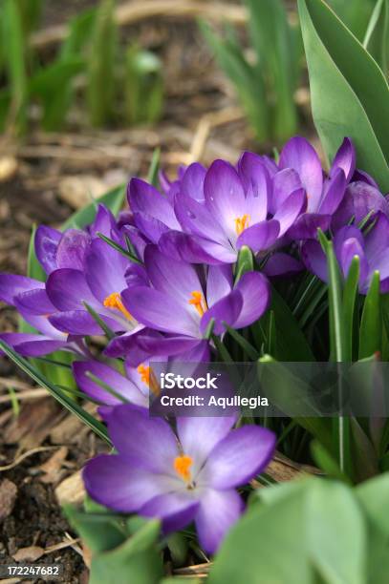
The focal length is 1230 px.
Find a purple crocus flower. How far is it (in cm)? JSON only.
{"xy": [179, 469], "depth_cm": 37.8}
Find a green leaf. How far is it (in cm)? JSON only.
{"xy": [334, 302], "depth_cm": 36.8}
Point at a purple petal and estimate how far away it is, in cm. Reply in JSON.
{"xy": [119, 483], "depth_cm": 37.4}
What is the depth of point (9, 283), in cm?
45.0
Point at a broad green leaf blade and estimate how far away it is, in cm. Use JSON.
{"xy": [371, 322], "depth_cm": 39.4}
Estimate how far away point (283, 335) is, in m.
0.421
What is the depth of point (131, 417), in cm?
38.0
